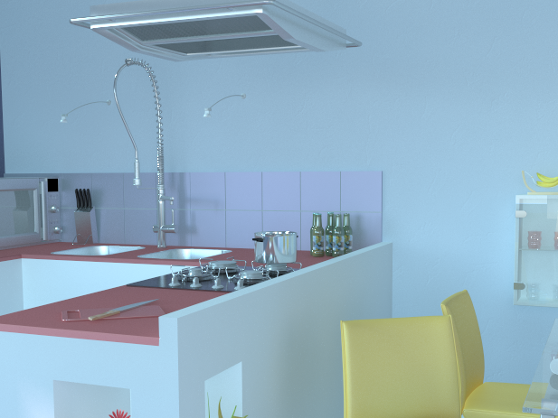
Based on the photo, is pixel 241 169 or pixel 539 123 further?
pixel 241 169

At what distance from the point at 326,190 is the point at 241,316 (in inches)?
65.3

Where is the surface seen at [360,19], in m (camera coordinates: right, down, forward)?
(0.36, -0.85, 3.64)

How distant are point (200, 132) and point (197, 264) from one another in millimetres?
883

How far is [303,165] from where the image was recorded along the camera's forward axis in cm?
378

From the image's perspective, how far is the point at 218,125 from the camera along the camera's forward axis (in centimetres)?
394

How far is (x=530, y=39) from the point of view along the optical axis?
3.38 metres

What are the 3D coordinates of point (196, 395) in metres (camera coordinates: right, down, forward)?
(-0.20, 0.45, 1.90)

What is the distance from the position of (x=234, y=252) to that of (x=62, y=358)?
1.81 metres

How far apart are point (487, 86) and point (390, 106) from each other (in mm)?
423

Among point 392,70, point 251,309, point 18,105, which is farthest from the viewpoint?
point 18,105

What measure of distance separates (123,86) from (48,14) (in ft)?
1.98

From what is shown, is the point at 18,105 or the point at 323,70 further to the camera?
the point at 18,105

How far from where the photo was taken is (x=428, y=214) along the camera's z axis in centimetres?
357

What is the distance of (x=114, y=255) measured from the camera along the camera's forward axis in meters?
3.63

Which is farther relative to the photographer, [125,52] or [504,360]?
[125,52]

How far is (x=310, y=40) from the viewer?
2.66 m

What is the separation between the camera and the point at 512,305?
3.45 metres

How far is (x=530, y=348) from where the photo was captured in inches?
135

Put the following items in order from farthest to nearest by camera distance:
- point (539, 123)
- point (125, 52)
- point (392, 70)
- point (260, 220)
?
point (125, 52), point (260, 220), point (392, 70), point (539, 123)

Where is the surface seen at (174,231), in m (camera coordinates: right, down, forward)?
(-0.51, 0.11, 3.89)

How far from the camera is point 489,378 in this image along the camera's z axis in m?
3.50

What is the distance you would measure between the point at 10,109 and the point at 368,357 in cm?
291
